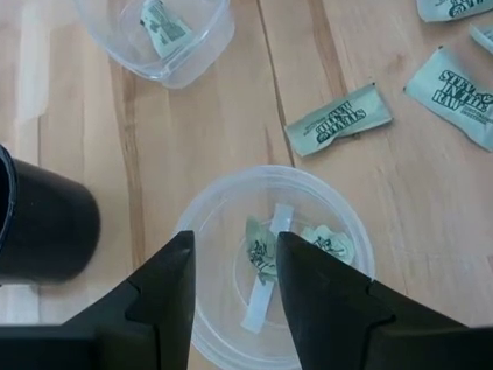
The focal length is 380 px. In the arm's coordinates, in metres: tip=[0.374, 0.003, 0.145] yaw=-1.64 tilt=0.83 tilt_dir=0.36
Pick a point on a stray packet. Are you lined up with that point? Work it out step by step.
Stray packet: at (453, 1)
Going straight down, the gripper lands at: (314, 291)
Gap right in the image: about 0.105 m
Gap up in the image: about 0.166 m
Image right, in the arm's axes = (cos(yaw), sin(yaw)) = (cos(-1.64), sin(-1.64)) = (-0.069, -0.998)
Image up, in the arm's axes = (-sin(yaw), cos(yaw)) = (0.998, -0.069)
Move = gap right * image right + gap up * image up = 0.105 * (-0.069, -0.998) + 0.166 * (0.998, -0.069) = (0.158, -0.116) m
Target = tip + move = (0.374, 0.003) + (0.158, -0.116) = (0.532, -0.113) m
Distance to move = sqrt(0.158^2 + (-0.116)^2) = 0.196 m
Lined up (within 0.02 m)? 0.196 >= 0.02, so no
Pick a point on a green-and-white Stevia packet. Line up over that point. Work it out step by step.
Green-and-white Stevia packet: at (485, 113)
Going straight down, the gripper lands at: (314, 291)
Gap right in the image: about 0.103 m
Gap up in the image: about 0.088 m
Image right, in the arm's axes = (cos(yaw), sin(yaw)) = (cos(-1.64), sin(-1.64)) = (-0.069, -0.998)
Image up, in the arm's axes = (-sin(yaw), cos(yaw)) = (0.998, -0.069)
Move = gap right * image right + gap up * image up = 0.103 * (-0.069, -0.998) + 0.088 * (0.998, -0.069) = (0.081, -0.109) m
Target = tip + move = (0.374, 0.003) + (0.081, -0.109) = (0.455, -0.106) m
Distance to move = sqrt(0.081^2 + (-0.109)^2) = 0.136 m
Lined up to begin with (within 0.02 m)? 0.136 >= 0.02, so no
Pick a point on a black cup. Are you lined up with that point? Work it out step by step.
Black cup: at (6, 225)
Going straight down, the gripper lands at: (314, 291)
Gap right in the image: about -0.160 m
Gap up in the image: about 0.036 m
Image right, in the arm's axes = (cos(yaw), sin(yaw)) = (cos(-1.64), sin(-1.64)) = (-0.069, -0.998)
Image up, in the arm's axes = (-sin(yaw), cos(yaw)) = (0.998, -0.069)
Move = gap right * image right + gap up * image up = -0.160 * (-0.069, -0.998) + 0.036 * (0.998, -0.069) = (0.047, 0.157) m
Target = tip + move = (0.374, 0.003) + (0.047, 0.157) = (0.421, 0.160) m
Distance to move = sqrt(0.047^2 + 0.157^2) = 0.164 m
Lined up (within 0.02 m)? 0.164 >= 0.02, so no
